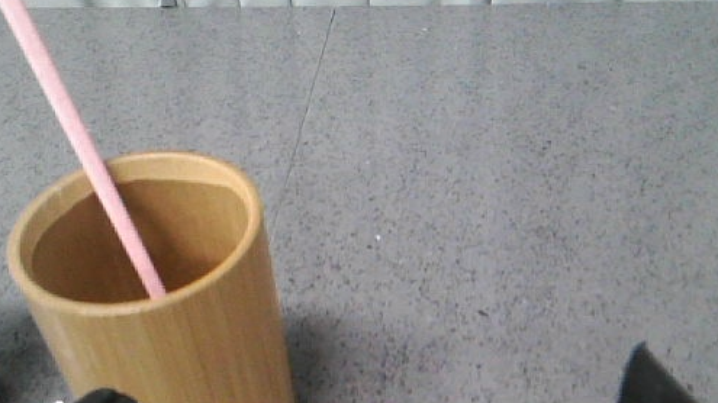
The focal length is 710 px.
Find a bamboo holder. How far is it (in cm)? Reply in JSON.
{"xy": [199, 357], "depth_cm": 22.9}
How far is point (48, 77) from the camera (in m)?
0.242
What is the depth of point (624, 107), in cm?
50.3
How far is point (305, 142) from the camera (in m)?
0.493
